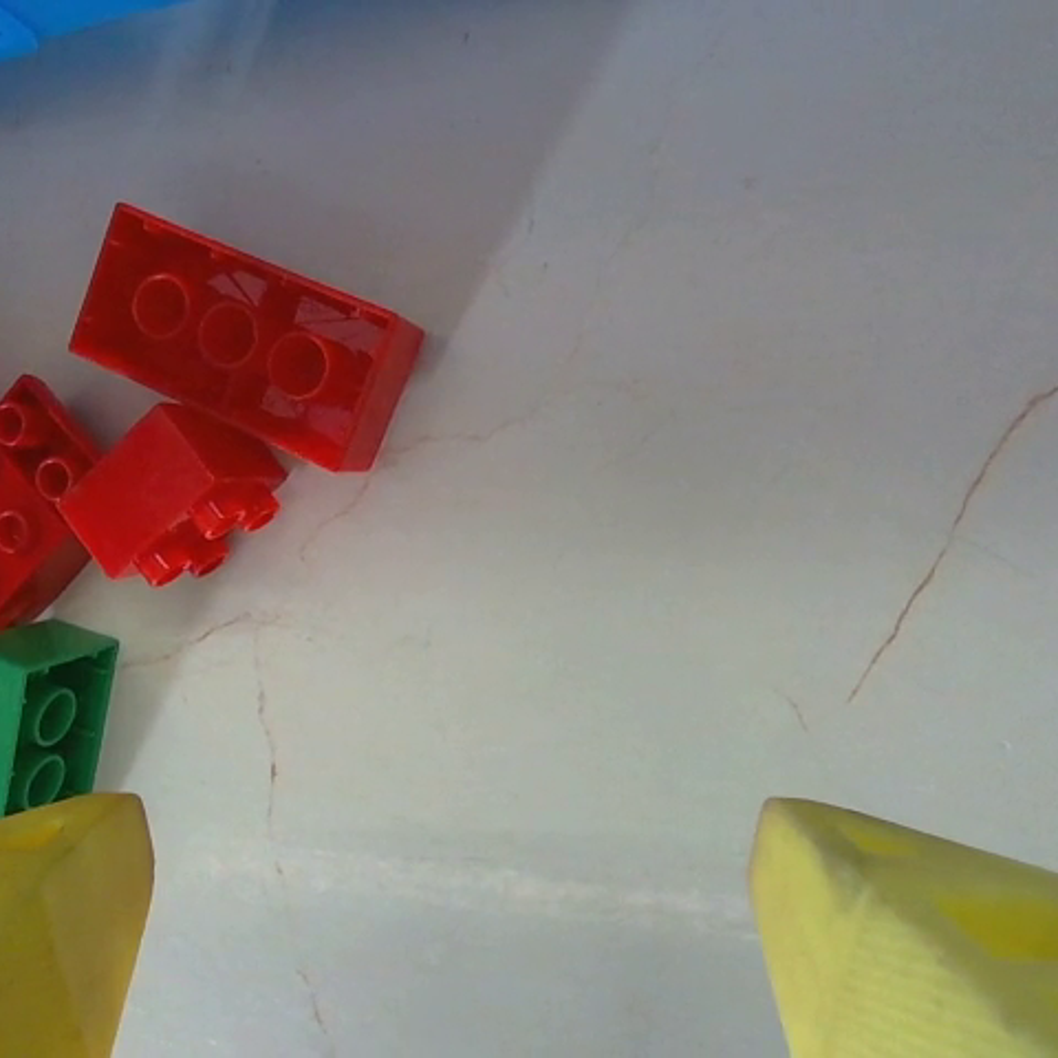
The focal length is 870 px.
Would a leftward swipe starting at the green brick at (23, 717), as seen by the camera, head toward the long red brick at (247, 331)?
no

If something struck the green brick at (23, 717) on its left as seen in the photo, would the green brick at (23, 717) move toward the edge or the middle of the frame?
the middle

